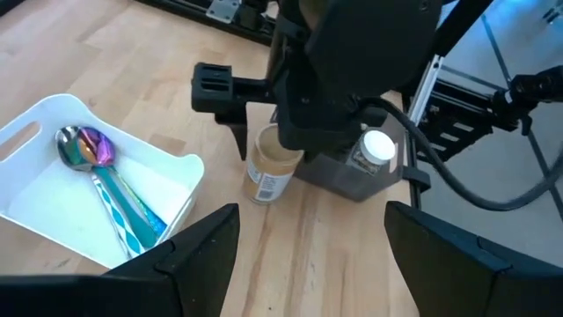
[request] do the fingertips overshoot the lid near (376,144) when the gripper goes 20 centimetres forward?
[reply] no
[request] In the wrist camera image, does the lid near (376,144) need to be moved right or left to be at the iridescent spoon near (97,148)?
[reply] left
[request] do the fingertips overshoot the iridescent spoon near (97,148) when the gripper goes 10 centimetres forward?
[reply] no
